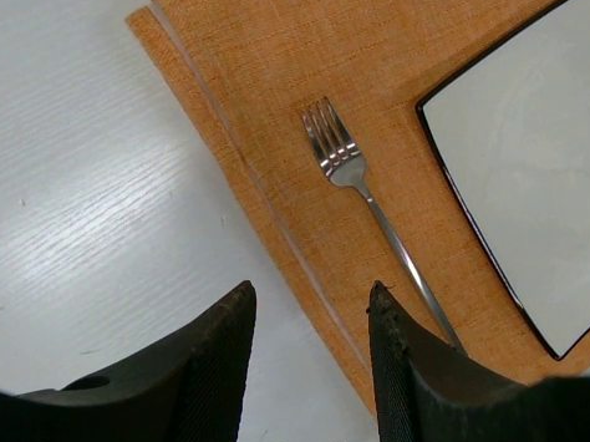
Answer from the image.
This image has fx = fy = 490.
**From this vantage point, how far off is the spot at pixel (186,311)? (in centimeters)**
31.6 centimetres

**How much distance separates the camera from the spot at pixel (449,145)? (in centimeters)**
30.4 centimetres

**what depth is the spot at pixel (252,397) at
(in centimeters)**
33.2 centimetres

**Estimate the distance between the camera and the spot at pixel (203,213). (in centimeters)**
30.9 centimetres

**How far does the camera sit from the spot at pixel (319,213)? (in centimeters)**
30.8 centimetres

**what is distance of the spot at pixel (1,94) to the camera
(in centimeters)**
28.2 centimetres

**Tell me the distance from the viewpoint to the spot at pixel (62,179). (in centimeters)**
29.4 centimetres

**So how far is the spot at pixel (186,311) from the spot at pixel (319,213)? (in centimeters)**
10.6 centimetres

